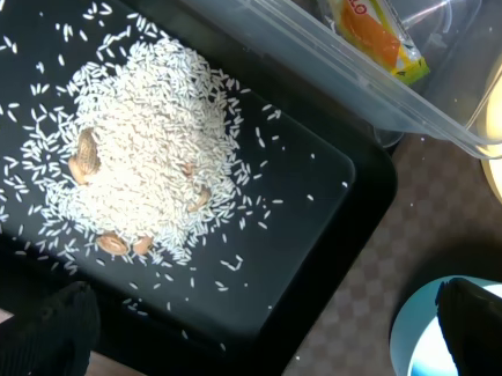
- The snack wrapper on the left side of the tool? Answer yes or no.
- no
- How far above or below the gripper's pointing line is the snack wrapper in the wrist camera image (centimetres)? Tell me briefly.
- The snack wrapper is 6cm up.
